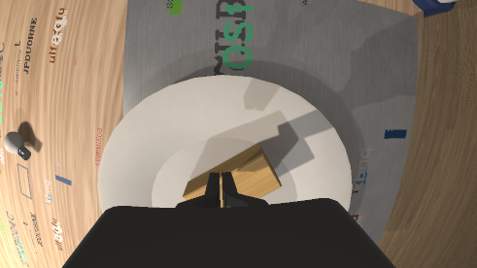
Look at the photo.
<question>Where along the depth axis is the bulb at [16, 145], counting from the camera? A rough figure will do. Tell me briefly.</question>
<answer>177 mm.</answer>
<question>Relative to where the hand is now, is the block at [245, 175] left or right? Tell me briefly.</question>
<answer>Right.</answer>
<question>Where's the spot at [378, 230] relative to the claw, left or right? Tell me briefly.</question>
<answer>Should be right.</answer>
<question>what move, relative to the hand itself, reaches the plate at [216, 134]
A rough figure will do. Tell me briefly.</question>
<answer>Go 3 mm left, 19 mm up and 40 mm forward.</answer>
